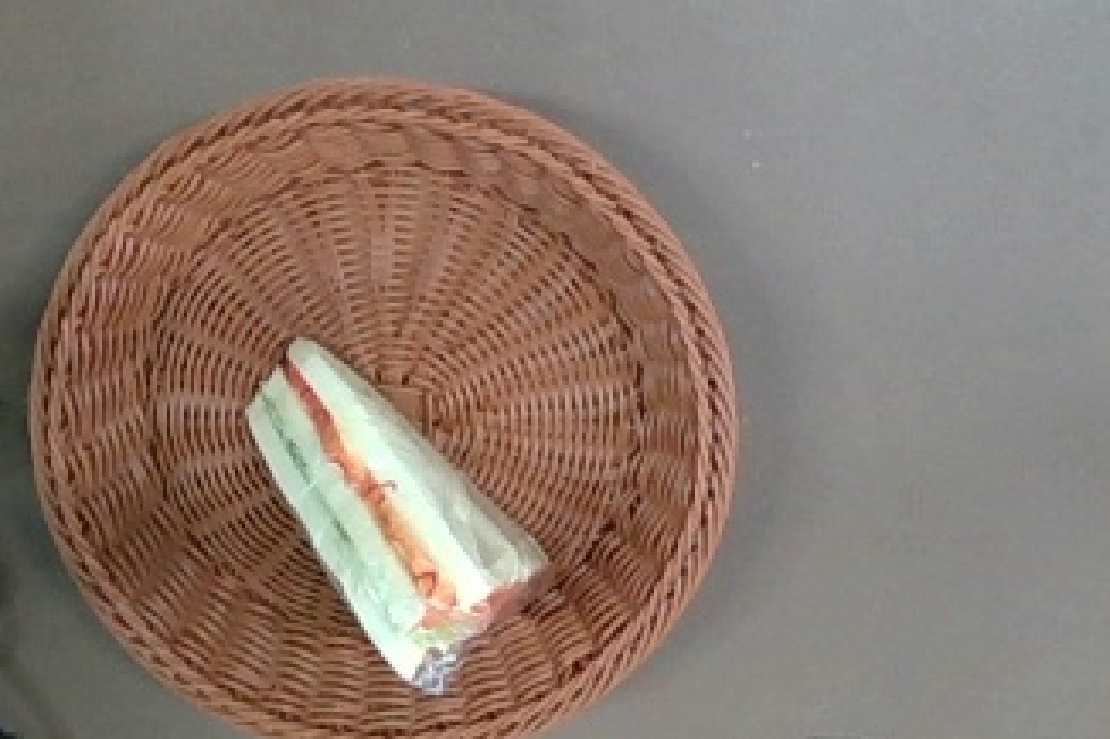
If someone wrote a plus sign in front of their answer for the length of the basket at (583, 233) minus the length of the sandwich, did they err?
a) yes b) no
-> b)
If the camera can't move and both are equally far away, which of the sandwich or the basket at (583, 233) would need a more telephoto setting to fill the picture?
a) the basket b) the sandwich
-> b)
